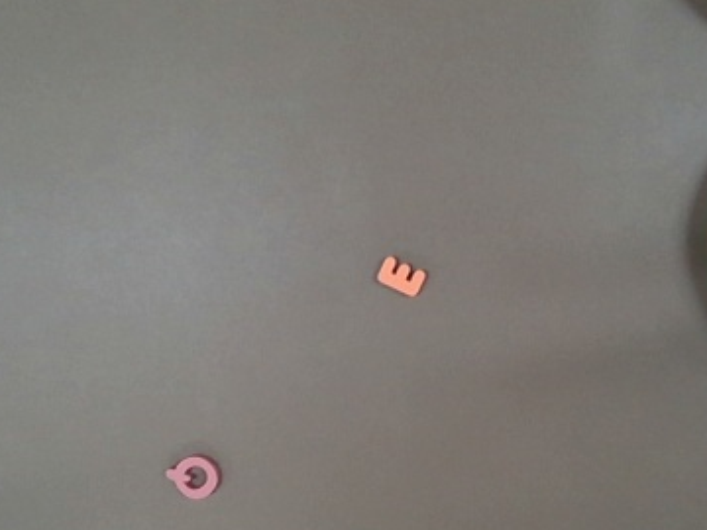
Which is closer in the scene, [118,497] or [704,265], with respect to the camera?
[704,265]

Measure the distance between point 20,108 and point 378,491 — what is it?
388 millimetres

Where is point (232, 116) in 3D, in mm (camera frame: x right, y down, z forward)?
(-87, -107, 563)

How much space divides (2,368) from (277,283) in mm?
221

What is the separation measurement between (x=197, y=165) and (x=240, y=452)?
216mm

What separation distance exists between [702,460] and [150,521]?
1.377 ft

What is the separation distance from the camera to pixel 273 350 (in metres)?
0.567

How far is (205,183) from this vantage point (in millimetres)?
567

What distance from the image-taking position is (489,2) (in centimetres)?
54.7

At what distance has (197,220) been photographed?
1.864 feet

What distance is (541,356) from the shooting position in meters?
0.553

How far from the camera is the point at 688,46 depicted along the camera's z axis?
0.538m

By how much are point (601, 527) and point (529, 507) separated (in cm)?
5.7

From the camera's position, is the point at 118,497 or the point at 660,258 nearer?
the point at 660,258

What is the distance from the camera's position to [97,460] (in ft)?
1.905

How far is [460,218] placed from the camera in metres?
0.554

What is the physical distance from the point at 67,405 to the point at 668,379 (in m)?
0.451

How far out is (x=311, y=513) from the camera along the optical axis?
570mm

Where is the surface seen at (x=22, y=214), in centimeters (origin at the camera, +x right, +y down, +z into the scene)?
(-24.5, -3.6, 57.8)

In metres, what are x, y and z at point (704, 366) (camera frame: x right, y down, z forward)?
(0.258, 0.075, 0.544)
